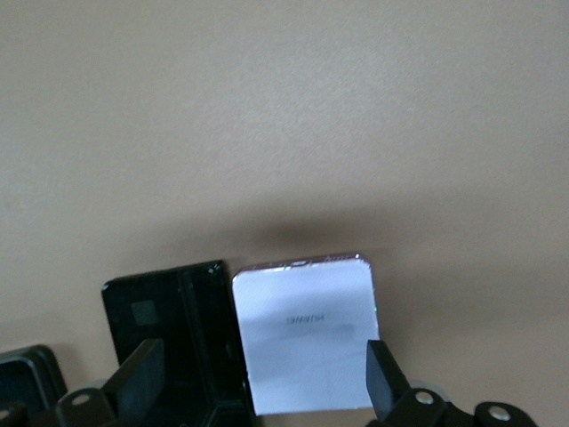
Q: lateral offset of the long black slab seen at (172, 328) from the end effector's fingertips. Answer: That's 5.4 centimeters left.
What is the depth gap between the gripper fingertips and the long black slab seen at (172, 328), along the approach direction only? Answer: The long black slab seen at (172, 328): 2.8 centimeters.
